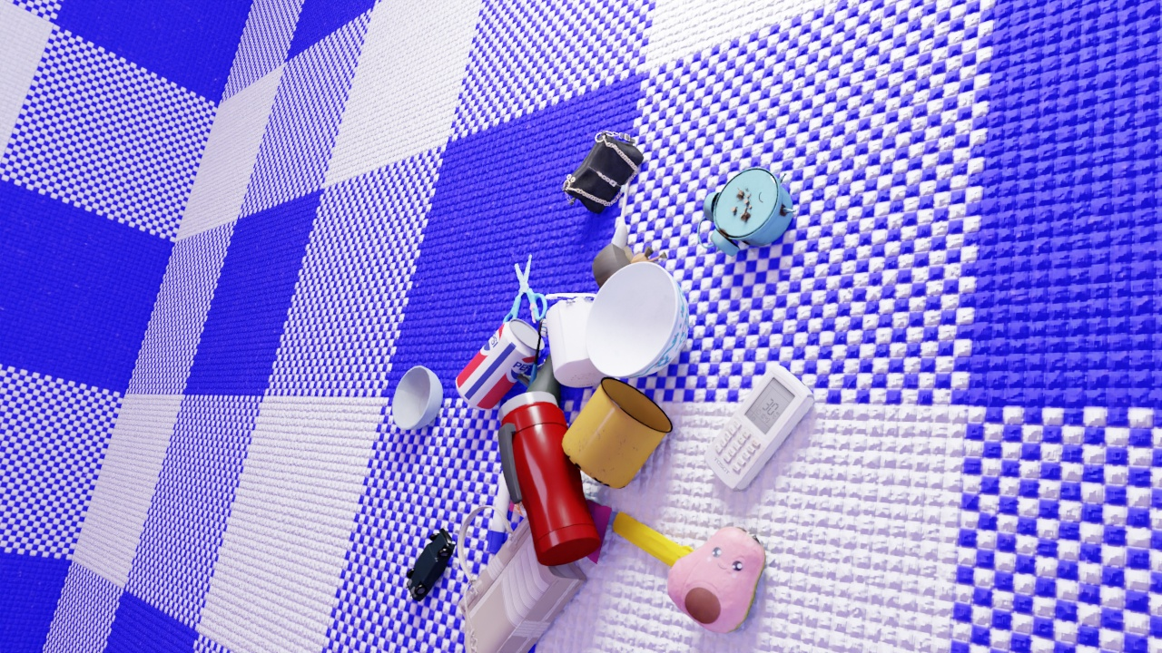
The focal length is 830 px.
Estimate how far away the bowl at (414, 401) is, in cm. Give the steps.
Opposite edges: (418, 365), (418, 429)
True span: about 10.4 cm
Span in pixels = 429 - 365 = 64 px
Distance = focal length * true span / span in pixels = 830 * 10.4 / 64 = 134.9 cm
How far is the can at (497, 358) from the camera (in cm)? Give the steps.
Opposite edges: (534, 327), (467, 402)
True span: about 14.6 cm
Span in pixels = sqrt((534 - 467)^2 + (402 - 327)^2) = 101 px
Distance = focal length * true span / span in pixels = 830 * 14.6 / 101 = 120.0 cm
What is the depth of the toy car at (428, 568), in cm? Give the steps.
Opposite edges: (449, 534), (410, 595)
True span: about 10.5 cm
Span in pixels = sqrt((449 - 410)^2 + (595 - 534)^2) = 72 px
Distance = focal length * true span / span in pixels = 830 * 10.5 / 72 = 121.0 cm
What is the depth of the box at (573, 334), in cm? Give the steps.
Opposite edges: (567, 293), (579, 388)
True span: about 12.6 cm
Span in pixels = sqrt((579 - 567)^2 + (388 - 293)^2) = 96 px
Distance = focal length * true span / span in pixels = 830 * 12.6 / 96 = 108.9 cm
